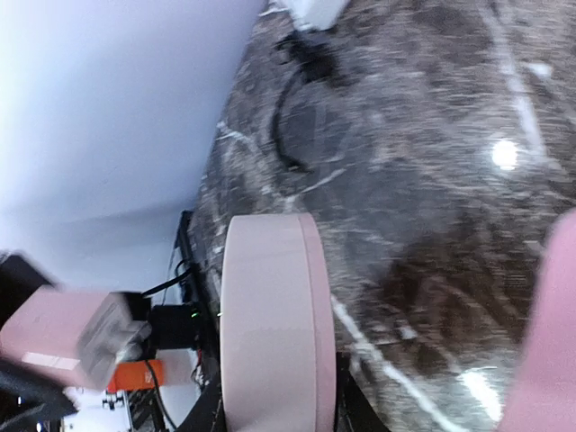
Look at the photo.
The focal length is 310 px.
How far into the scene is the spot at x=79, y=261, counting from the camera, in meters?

Maybe 0.528 m.

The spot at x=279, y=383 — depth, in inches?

I'd estimate 2.6 in.

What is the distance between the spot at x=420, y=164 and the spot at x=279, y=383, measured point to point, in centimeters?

Close to 13.3 cm.

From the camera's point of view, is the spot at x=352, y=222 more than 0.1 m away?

Yep

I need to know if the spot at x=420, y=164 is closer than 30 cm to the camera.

Yep

